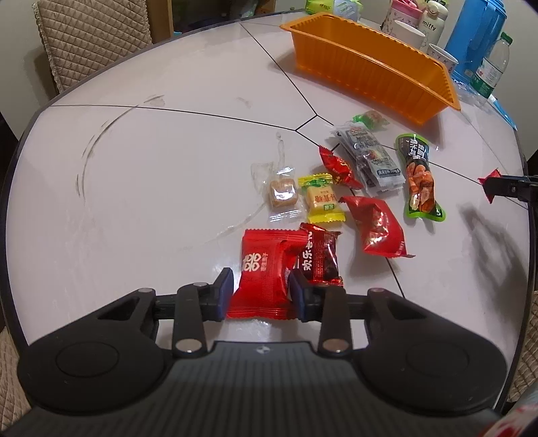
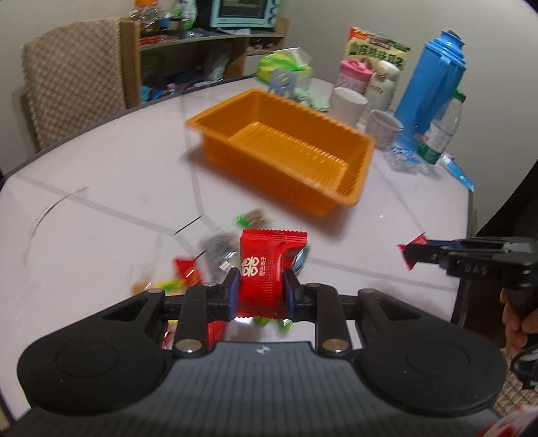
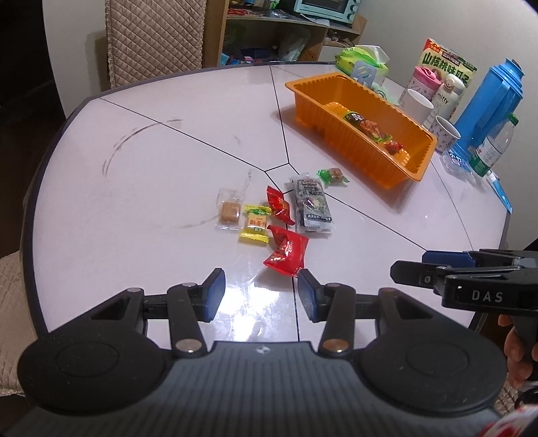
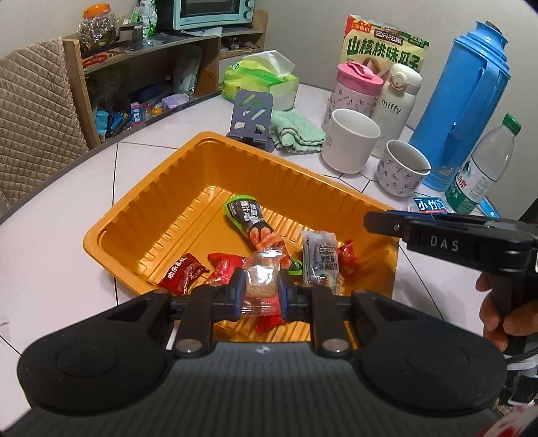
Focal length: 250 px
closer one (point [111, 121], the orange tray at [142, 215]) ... orange tray at [142, 215]
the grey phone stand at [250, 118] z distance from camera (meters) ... 0.364
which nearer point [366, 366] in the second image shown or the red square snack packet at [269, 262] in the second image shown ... point [366, 366] in the second image shown
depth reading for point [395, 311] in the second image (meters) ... 0.078
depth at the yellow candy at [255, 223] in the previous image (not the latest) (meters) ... 0.286
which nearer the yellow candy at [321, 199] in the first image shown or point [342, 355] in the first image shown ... point [342, 355] in the first image shown
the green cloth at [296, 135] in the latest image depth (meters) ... 0.398
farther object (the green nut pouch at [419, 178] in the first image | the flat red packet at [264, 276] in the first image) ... green nut pouch
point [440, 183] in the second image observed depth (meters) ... 0.519
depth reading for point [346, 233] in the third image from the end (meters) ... 0.357
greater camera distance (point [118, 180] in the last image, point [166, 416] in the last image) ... point [118, 180] in the last image
